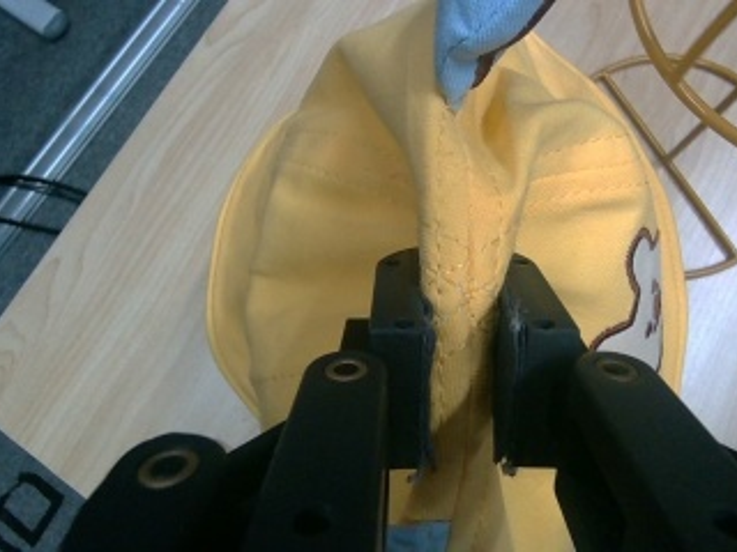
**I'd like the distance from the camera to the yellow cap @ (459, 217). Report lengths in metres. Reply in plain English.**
The camera is 0.088 m from the yellow cap @ (459, 217).

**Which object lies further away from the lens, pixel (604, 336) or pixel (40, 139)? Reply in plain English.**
I'd go with pixel (40, 139).

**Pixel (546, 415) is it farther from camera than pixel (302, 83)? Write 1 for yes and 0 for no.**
0

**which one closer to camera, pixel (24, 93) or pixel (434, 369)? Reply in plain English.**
The closer one is pixel (434, 369).

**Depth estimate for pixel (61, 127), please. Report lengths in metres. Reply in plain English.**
Pixel (61, 127) sits about 1.176 m away.

